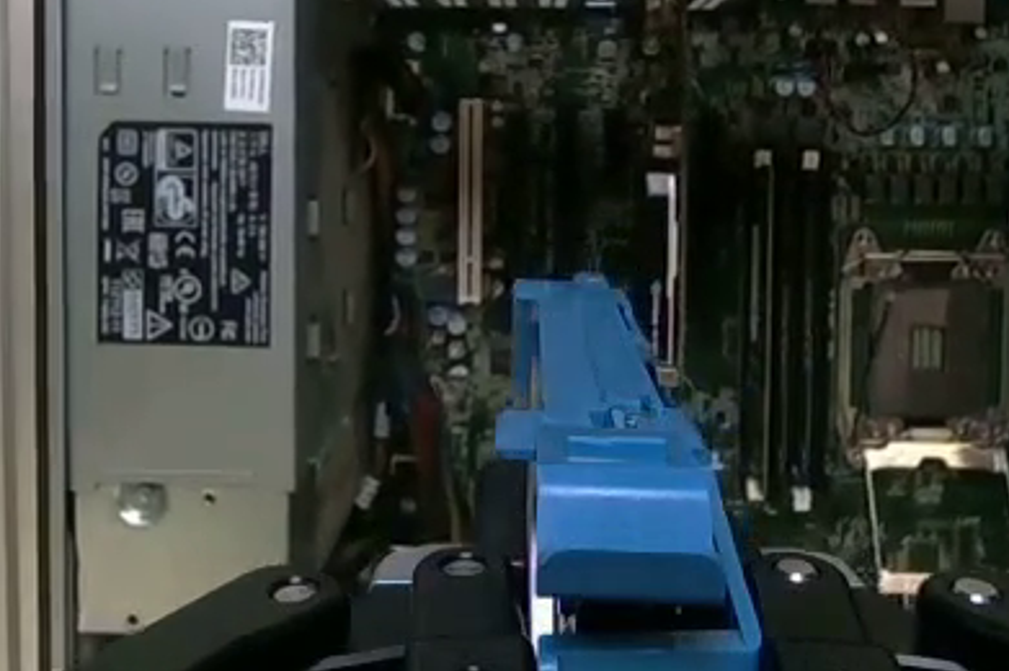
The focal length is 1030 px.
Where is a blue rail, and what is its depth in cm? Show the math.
Location: (628, 501)
Edges: (535, 542), (721, 508)
Span in the image = sqrt((721 - 535)**2 + (542 - 508)**2) = 189 px
Actual span ~ 2.1 cm
Distance from the camera = focal length * actual span / span in the image = 1030 * 2.1 / 189 = 11.4 cm
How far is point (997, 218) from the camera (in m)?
0.44
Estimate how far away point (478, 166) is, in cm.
43.0
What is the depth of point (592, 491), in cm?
11.4
